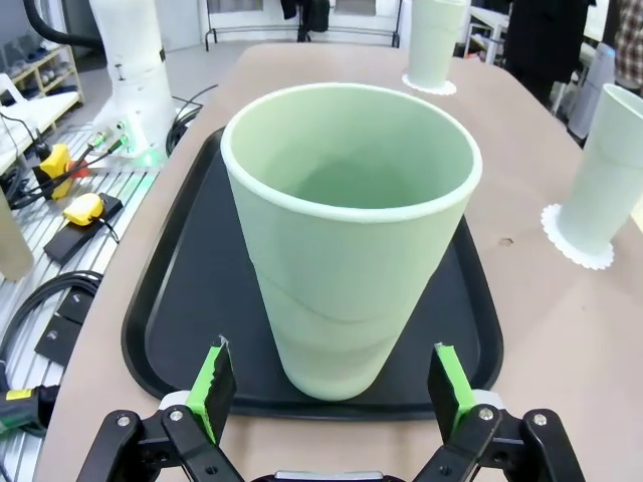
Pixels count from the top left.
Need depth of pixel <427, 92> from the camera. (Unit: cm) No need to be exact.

50cm

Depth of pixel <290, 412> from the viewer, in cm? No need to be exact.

20cm

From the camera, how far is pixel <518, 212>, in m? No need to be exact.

0.30m

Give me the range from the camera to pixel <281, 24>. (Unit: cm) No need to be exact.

294cm

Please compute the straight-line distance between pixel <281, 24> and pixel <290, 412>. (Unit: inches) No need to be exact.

139in

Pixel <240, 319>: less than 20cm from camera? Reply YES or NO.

NO

